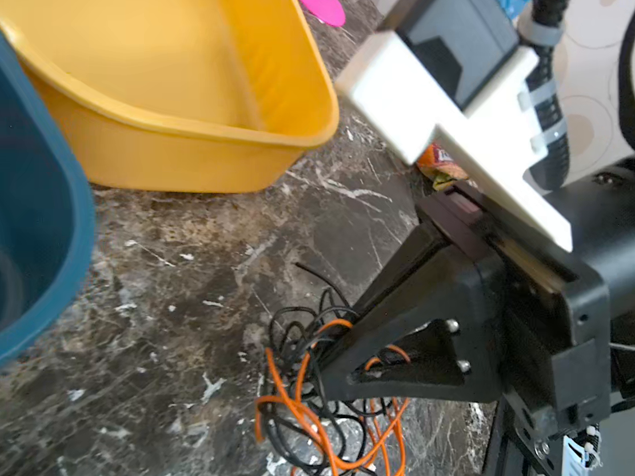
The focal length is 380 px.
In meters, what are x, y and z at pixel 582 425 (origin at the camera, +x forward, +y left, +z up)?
(0.123, -0.095, -0.063)

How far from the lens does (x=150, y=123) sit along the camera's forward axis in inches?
6.23

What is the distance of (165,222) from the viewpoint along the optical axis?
216mm

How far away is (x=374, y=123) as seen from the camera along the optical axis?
4.19 inches

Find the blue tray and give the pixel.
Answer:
[52, 232]

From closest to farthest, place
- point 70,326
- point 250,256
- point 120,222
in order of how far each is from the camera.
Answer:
point 70,326 → point 120,222 → point 250,256

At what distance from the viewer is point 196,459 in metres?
0.169

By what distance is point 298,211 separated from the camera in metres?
0.277

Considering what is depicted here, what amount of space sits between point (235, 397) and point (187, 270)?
0.067m

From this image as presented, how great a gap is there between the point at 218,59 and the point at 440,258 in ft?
0.746

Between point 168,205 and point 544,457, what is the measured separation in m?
0.340

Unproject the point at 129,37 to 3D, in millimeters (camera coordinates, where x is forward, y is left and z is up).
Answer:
(259, 112, 112)

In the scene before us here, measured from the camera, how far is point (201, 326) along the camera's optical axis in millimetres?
200

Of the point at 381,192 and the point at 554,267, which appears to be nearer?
the point at 554,267

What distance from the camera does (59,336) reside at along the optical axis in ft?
0.544

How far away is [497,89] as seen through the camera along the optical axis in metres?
0.110

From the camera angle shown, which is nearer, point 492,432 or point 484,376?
point 484,376

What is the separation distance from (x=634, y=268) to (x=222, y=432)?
7.30 inches
